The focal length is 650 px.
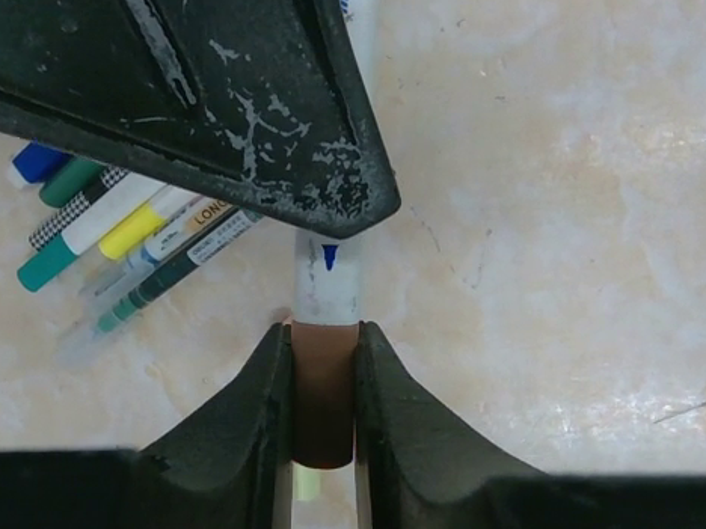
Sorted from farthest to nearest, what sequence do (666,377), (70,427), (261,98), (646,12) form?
(70,427) → (666,377) → (646,12) → (261,98)

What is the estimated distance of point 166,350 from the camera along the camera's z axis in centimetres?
27.9

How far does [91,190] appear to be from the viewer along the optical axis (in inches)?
10.38

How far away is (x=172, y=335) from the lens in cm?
27.7

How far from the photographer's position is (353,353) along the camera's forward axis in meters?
0.123

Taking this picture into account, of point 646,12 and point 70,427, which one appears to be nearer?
point 646,12

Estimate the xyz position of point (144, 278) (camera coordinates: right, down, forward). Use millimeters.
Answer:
(-86, 6, 265)

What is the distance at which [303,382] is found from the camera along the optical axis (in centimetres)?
12.2

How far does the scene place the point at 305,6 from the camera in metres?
0.087

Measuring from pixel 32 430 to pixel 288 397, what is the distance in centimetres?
23.7

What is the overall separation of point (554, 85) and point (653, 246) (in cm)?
6.7

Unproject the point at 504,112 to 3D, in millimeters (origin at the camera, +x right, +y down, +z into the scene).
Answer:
(54, -55, 236)

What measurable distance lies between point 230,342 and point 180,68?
7.83 inches

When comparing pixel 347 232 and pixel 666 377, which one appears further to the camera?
pixel 666 377

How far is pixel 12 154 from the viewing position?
0.908 ft

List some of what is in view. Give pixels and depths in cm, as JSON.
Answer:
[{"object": "white pen", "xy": [335, 281], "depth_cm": 12.1}, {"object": "brown cap", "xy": [325, 416], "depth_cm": 12.3}]

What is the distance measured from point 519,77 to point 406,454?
0.615 ft

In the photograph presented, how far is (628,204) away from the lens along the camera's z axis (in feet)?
0.767
